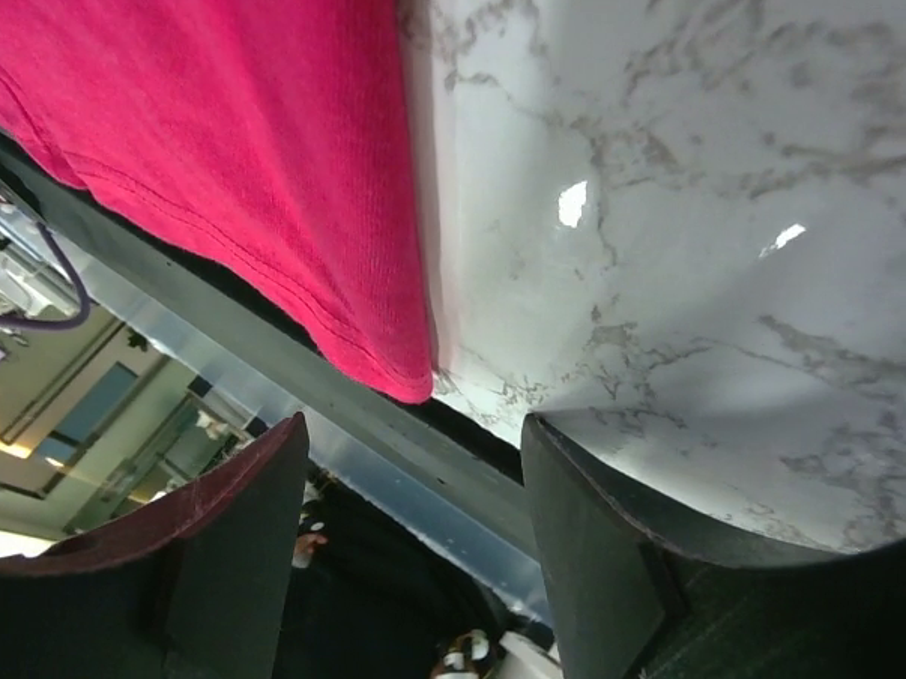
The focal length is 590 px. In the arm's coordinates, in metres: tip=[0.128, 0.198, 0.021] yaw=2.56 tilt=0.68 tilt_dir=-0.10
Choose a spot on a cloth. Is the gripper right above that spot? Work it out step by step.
Cloth: pixel (226, 116)
Going straight down, the gripper lands at: (456, 371)
Error right in the image ≈ -0.048 m
Error up in the image ≈ 0.066 m
Image right, in the arm's axes = (cos(yaw), sin(yaw)) = (cos(2.56), sin(2.56)) = (-0.836, 0.549)
Image up, in the arm's axes = (-sin(yaw), cos(yaw)) = (-0.549, -0.836)
Move = error right × image right + error up × image up = -0.048 × (-0.836, 0.549) + 0.066 × (-0.549, -0.836) = (0.004, -0.082) m
New position = tip + move = (0.128, 0.198) + (0.004, -0.082) = (0.132, 0.116) m
Distance to move = √(0.004² + (-0.082)²) = 0.082 m
Lined up (within 0.02 m)? 0.082 ≥ 0.02, so no
